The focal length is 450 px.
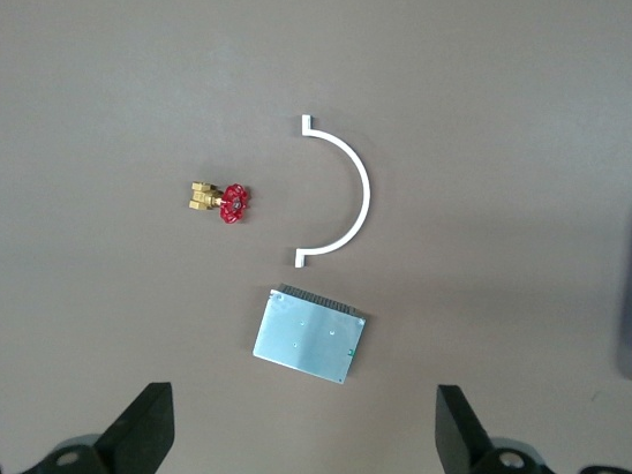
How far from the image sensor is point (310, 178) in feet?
1.955

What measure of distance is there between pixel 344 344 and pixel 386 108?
31.2 centimetres

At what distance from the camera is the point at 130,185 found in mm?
623

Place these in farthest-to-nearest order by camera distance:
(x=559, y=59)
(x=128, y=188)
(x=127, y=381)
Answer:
(x=127, y=381) → (x=128, y=188) → (x=559, y=59)

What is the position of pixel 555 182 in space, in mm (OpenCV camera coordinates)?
(310, -70, 565)

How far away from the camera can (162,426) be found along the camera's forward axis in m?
0.144

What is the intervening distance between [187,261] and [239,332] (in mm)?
125

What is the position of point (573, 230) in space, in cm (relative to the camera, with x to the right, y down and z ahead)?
(33.9, -0.9, 57.2)

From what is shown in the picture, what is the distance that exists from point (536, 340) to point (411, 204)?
258 mm

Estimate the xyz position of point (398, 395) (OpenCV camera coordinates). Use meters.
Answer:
(0.118, 0.226, 0.633)

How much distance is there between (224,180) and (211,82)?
5.03 inches

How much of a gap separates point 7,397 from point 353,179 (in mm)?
623

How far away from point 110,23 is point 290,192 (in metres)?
0.319

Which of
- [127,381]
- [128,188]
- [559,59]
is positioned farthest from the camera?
[127,381]

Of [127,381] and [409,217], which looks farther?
[127,381]

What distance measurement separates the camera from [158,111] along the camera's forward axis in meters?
0.602

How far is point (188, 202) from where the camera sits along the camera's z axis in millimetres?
619

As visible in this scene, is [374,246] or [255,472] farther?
[255,472]

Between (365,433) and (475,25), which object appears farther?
(365,433)

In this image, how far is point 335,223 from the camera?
60.3 cm

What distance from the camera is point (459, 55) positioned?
0.552 m

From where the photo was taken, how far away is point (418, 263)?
1.969ft

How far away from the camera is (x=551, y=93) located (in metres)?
0.548
